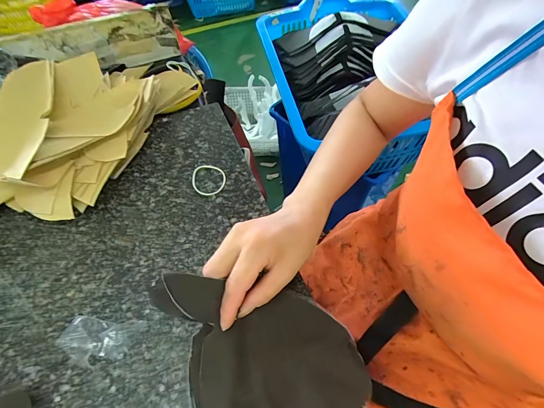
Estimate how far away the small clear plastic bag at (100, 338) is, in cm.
29.5
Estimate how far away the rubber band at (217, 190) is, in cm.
39.6
